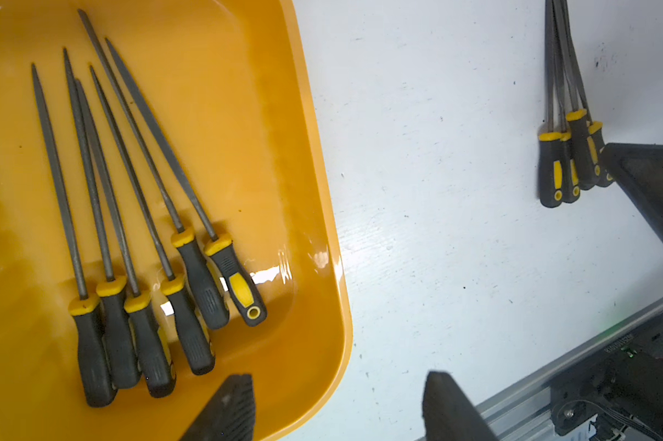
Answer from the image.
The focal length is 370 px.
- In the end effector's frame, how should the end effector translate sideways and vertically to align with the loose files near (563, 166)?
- 19.3 cm to the right and 4.5 cm down
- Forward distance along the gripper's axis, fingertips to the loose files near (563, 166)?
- approx. 23.0 cm
